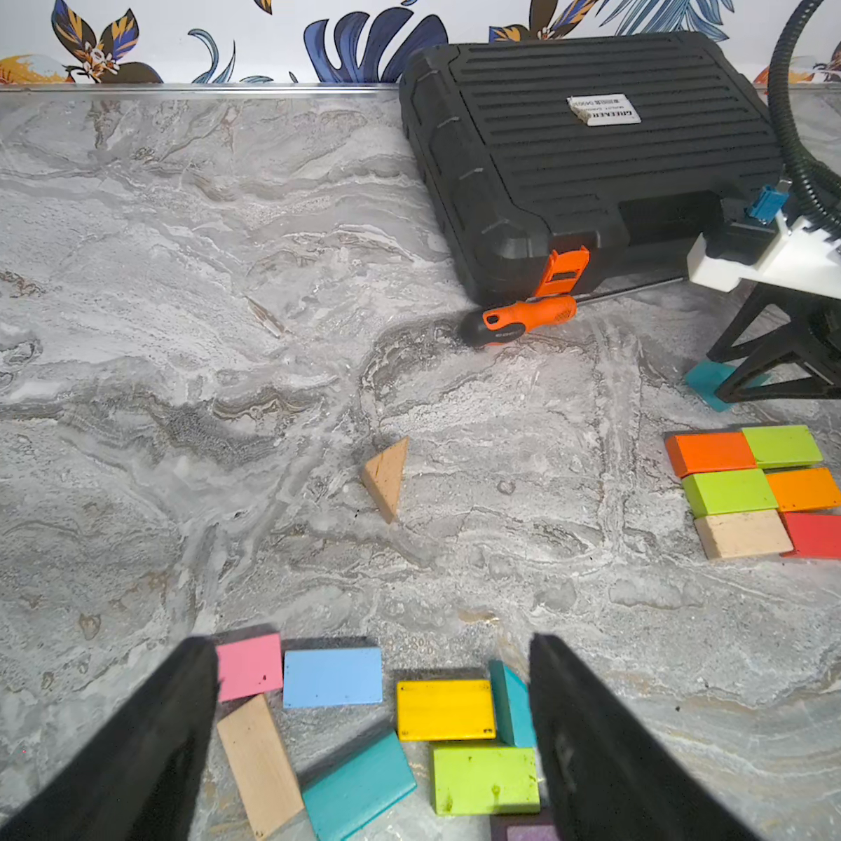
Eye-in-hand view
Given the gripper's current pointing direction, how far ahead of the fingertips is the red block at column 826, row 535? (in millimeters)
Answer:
About 207mm.
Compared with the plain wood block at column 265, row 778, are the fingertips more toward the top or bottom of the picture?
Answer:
Top.
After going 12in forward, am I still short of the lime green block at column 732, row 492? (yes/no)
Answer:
No.
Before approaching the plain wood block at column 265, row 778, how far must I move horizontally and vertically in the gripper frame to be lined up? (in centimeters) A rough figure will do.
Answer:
6cm to the left, then 21cm down.
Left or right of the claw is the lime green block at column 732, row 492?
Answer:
Right.
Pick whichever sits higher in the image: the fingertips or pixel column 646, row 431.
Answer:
Pixel column 646, row 431.
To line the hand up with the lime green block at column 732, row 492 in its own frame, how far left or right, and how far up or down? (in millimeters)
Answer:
276mm to the right, then 136mm down.
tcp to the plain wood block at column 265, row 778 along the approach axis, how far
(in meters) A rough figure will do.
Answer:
About 0.08m.
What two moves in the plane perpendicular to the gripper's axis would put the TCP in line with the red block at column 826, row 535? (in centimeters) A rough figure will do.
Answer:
34cm to the right, then 16cm down.
